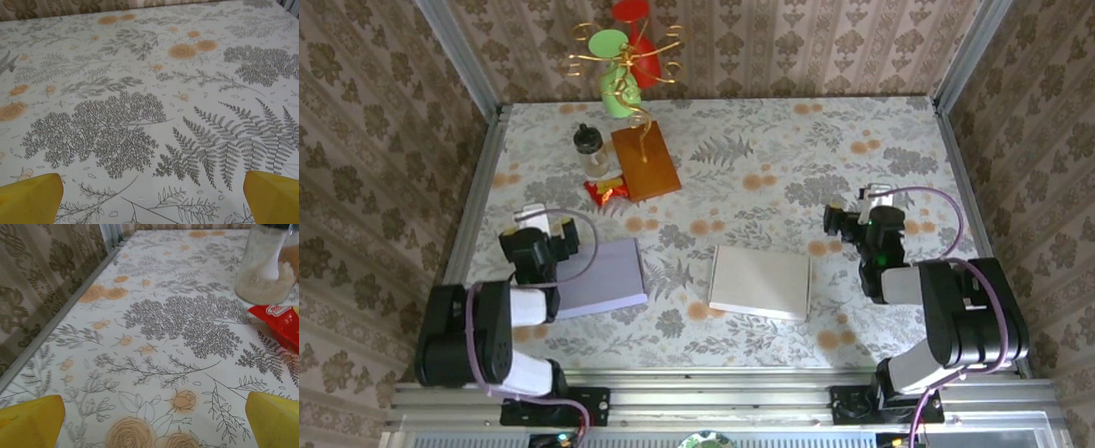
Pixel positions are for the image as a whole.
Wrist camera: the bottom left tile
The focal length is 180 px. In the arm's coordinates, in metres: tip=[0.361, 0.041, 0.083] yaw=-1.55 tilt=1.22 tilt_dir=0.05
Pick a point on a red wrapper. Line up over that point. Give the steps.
Red wrapper: at (280, 322)
Spot straight below the gripper: (162, 438)
Gap right in the picture ≈ 0.120 m
Gap up in the picture ≈ 0.090 m
Picture right, in the arm's axes = (cos(yaw), sin(yaw)) = (cos(-1.55), sin(-1.55)) = (0.021, -1.000)
Picture up, in the arm's axes = (-sin(yaw), cos(yaw)) = (1.000, 0.021)
Move = gap right × picture right + gap up × picture up = 0.120 × (0.021, -1.000) + 0.090 × (1.000, 0.021) = (0.093, -0.118) m
Target = tip + move = (0.361, 0.041) + (0.093, -0.118) = (0.454, -0.077) m
Distance to move = √(0.093² + (-0.118)²) = 0.150 m
Lined up to begin with (within 0.02 m)? 0.150 ≥ 0.02, so no
